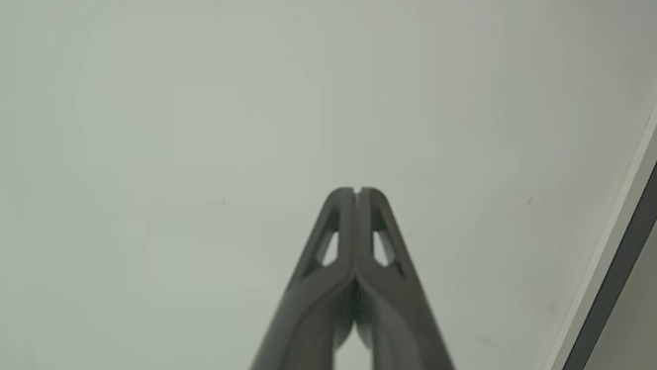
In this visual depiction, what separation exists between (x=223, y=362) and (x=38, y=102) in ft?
1.55

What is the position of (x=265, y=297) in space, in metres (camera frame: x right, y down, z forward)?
(-0.093, 0.165, 0.720)

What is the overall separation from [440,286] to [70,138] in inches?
20.99

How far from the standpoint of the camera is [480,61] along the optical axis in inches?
21.33

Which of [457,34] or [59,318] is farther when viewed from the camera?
[59,318]

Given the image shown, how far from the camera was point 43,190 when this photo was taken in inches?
24.99

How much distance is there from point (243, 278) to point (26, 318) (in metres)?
0.34

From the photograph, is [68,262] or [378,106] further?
[68,262]

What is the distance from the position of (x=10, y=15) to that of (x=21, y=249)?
32.4 cm

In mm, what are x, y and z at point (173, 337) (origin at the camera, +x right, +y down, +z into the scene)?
(-241, 237, 767)

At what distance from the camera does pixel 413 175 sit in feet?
2.03

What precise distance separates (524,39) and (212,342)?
2.062 ft

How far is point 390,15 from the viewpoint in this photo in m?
0.52

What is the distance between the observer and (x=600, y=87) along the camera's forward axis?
554mm

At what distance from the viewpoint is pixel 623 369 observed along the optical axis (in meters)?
0.72

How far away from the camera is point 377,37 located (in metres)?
0.53

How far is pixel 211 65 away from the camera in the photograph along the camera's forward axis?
1.805ft

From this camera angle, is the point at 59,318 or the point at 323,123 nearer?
the point at 323,123

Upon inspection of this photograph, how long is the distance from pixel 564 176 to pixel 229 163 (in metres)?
0.44

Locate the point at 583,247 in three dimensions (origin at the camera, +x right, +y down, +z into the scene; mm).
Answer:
(370, 92, 675)

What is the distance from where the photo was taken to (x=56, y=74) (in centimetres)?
55.8

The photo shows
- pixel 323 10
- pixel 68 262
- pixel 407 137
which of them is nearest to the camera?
pixel 323 10

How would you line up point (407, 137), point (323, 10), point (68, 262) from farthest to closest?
1. point (68, 262)
2. point (407, 137)
3. point (323, 10)
